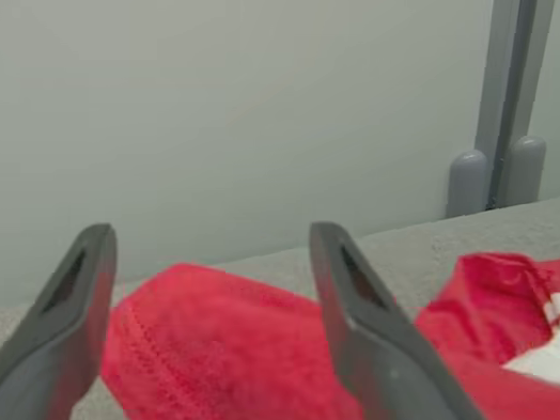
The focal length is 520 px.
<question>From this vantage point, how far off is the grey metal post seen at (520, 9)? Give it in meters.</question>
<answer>0.532</answer>
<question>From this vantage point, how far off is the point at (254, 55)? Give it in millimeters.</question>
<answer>483</answer>
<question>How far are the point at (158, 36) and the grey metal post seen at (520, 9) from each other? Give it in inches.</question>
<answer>14.0</answer>
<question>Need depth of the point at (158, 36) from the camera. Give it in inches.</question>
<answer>17.8</answer>
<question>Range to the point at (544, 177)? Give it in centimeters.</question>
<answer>66.7</answer>
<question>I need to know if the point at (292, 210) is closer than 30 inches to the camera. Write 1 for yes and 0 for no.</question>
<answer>1</answer>
